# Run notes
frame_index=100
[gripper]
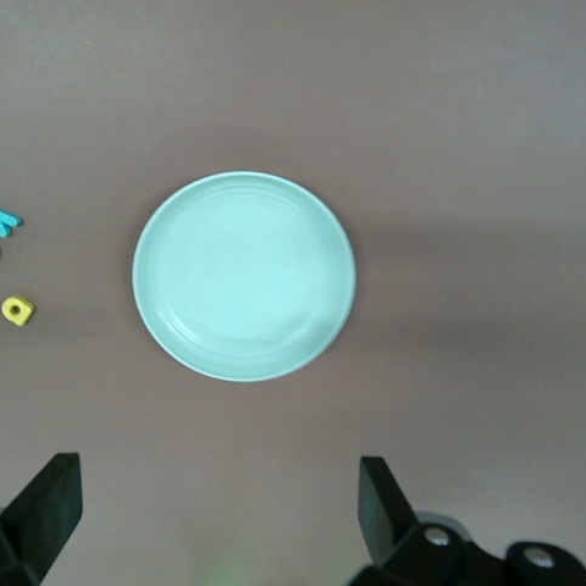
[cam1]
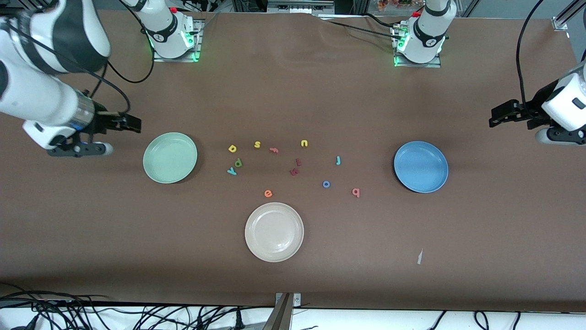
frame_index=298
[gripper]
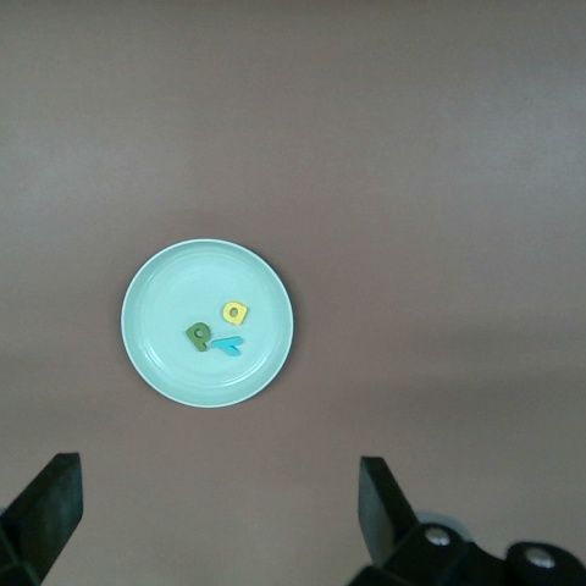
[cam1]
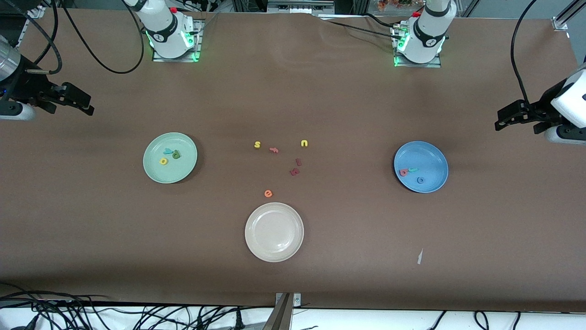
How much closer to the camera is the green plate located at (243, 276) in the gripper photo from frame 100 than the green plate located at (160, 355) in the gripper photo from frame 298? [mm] 125 millimetres
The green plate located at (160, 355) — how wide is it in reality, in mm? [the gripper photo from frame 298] Around 200 millimetres
